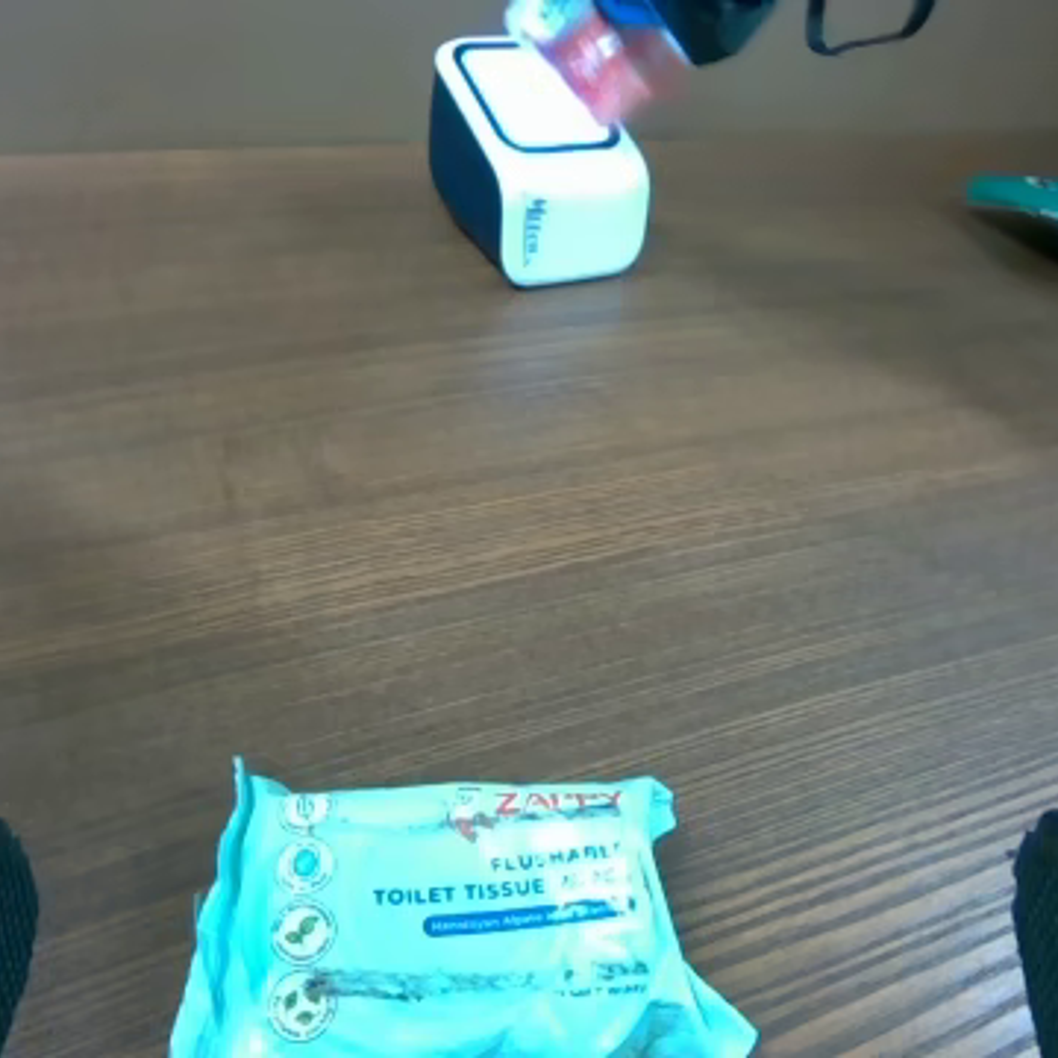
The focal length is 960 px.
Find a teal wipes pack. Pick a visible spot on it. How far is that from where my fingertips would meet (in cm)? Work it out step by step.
Where the fingertips would meet: at (518, 869), depth ≈ 9.5 cm
Teal wipes pack: at (439, 915), depth ≈ 22.0 cm
Forward = object depth - fingertip depth = 22.0 - 9.5 = 12.5 cm
Right of the fingertips ≈ -2.0 cm
Down from the fingertips ≈ 5.5 cm
Total distance = √(forward² + right² + down²) = √(12.5² + (-2.0)² + 5.5²) = 13.8 cm
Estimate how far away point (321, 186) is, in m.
0.556
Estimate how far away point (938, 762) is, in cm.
30.8
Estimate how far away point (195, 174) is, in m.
0.547
